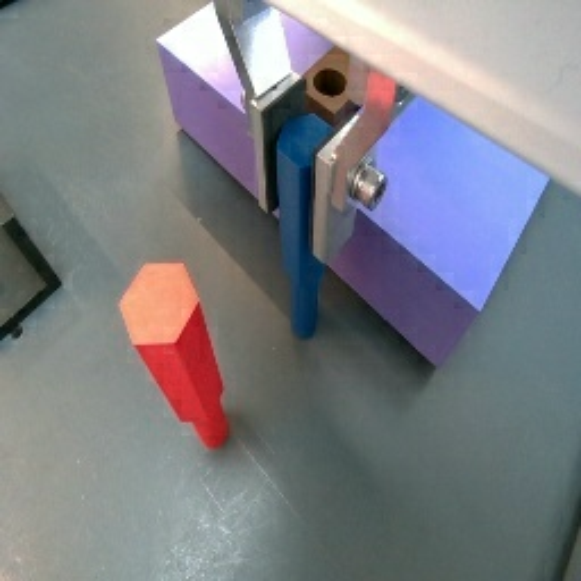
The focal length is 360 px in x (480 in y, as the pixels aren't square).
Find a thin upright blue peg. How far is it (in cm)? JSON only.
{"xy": [302, 239], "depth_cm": 15.2}
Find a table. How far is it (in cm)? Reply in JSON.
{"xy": [411, 477], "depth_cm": 17.6}
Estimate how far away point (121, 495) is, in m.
0.172
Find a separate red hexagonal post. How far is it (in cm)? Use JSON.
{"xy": [178, 348], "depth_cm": 9.8}
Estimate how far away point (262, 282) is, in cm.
22.2
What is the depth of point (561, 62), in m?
0.053
